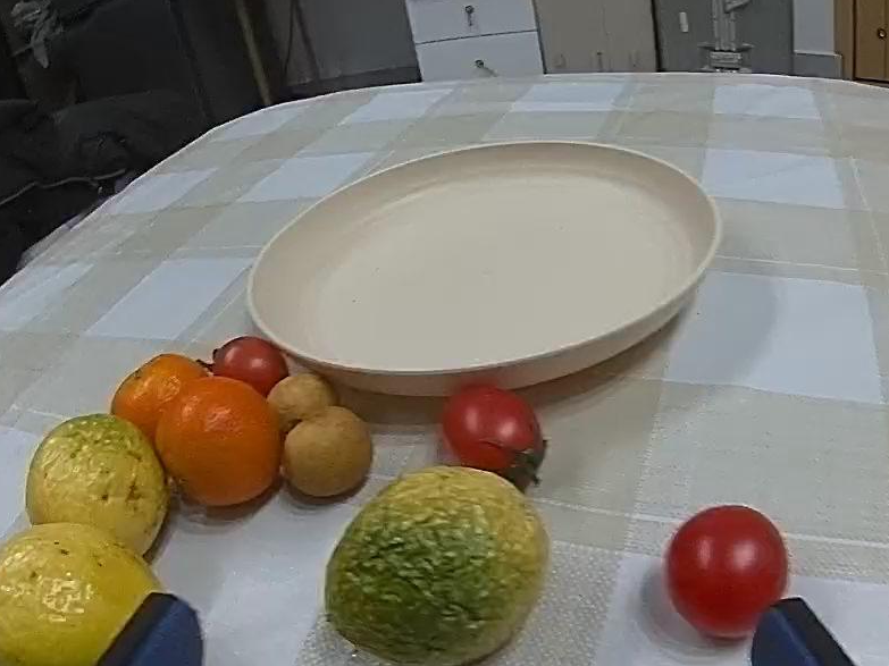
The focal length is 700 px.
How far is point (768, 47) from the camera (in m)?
1.412
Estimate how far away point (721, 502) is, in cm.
18.7
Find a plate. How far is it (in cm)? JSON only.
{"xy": [496, 264], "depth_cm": 29.8}
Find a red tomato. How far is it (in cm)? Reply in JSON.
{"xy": [723, 562], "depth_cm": 14.3}
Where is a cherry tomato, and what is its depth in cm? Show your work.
Location: (489, 428)
Edges: (443, 411), (543, 451)
Size in pixels = √((543 - 443)² + (451 - 411)²) = 108 px
Real size ≈ 3.1 cm
Distance from the camera = focal length · real size / size in pixels = 700 · 3.1 / 108 = 20.1 cm
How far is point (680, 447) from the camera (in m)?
0.205
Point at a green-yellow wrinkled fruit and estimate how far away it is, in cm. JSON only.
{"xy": [60, 587], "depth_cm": 13.7}
